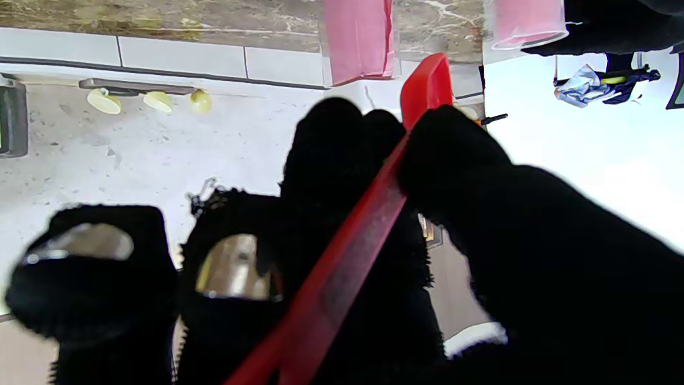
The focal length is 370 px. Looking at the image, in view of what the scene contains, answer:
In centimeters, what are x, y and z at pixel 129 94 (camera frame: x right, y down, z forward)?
(-33.1, -15.3, 54.3)

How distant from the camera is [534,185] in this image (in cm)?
6.9

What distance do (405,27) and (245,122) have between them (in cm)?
33.1

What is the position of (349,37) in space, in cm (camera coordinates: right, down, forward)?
(0.6, -14.3, 33.7)

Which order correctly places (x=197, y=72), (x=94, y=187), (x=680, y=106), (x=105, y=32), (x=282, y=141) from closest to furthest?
(x=105, y=32)
(x=94, y=187)
(x=197, y=72)
(x=282, y=141)
(x=680, y=106)

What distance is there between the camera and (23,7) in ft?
1.082

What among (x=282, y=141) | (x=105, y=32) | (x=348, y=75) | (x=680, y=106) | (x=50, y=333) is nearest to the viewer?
(x=50, y=333)

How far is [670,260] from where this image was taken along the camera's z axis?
0.055m

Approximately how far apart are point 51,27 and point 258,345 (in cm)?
50.6

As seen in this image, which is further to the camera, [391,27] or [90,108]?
[90,108]

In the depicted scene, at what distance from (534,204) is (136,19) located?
0.471 meters

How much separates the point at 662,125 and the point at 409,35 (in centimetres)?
211.8

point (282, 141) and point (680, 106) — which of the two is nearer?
point (282, 141)

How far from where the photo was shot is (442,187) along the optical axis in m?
0.084

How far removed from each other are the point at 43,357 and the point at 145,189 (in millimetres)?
259

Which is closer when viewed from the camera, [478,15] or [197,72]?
[478,15]

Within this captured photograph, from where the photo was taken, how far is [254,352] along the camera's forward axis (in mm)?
59

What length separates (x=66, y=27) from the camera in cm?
40.0

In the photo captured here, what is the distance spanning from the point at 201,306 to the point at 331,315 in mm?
24

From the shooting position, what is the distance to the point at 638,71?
2013mm

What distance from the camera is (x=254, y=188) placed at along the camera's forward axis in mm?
678

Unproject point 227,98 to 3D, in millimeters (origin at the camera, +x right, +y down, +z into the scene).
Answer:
(-212, -175, 662)

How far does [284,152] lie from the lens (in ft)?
2.410
